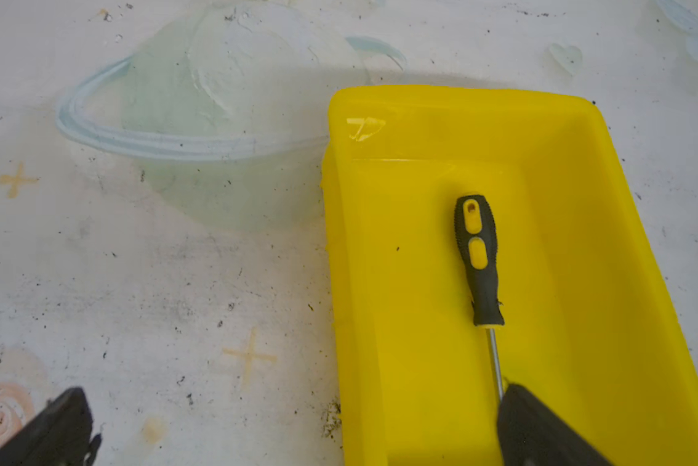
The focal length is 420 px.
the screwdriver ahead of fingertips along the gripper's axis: 7 inches
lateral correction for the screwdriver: right
